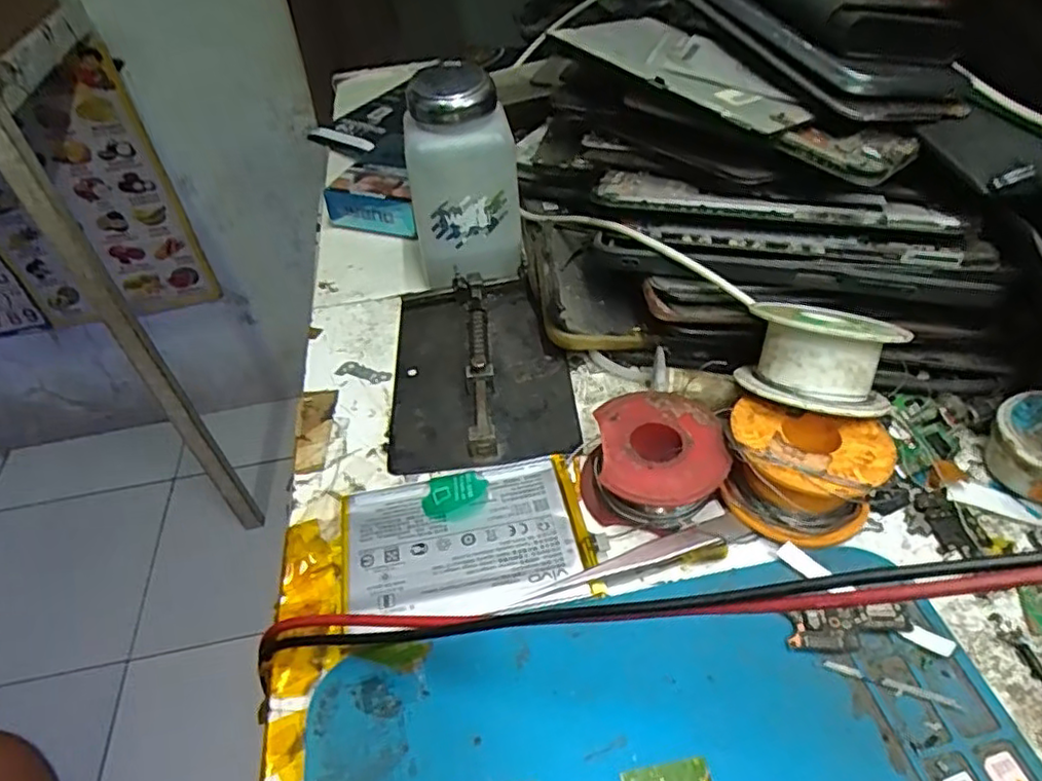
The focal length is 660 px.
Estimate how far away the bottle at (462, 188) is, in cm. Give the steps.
Edge pixels: (451, 61), (480, 280)
True size ≈ 11.0 cm
Size in pixels = √((480 − 451)² + (280 − 61)²) = 221 px
Distance = focal length × true size / size in pixels = 660 × 11.0 / 221 = 32.9 cm
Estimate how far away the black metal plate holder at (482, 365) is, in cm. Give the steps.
Edge pixels: (480, 284), (480, 467)
True size ≈ 8.3 cm
Size in pixels = 467 − 284 = 183 px
Distance = focal length × true size / size in pixels = 660 × 8.3 / 183 = 29.9 cm
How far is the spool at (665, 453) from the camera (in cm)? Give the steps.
Edge pixels: (583, 465), (731, 465)
True size ≈ 5.5 cm
Size in pixels = 731 − 583 = 148 px
Distance = focal length × true size / size in pixels = 660 × 5.5 / 148 = 24.5 cm
